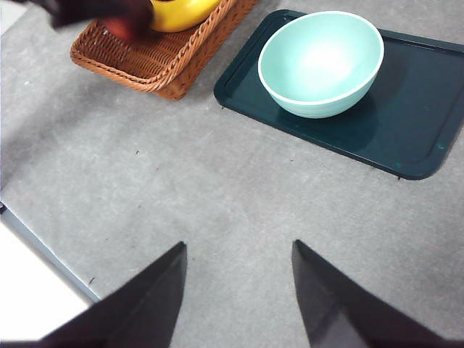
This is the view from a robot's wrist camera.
Question: To close the sideways distance to the yellow banana, should the arm shift left or right as seen by the wrist camera?
Answer: left

Question: Suppose a check flags an error unless the yellow banana sits right of the gripper from the camera's view. Would the check pass?
Answer: no

Question: If the camera panned right, would the basket at pixel (154, 65)'s distance from the centre of the view grow?
Answer: yes

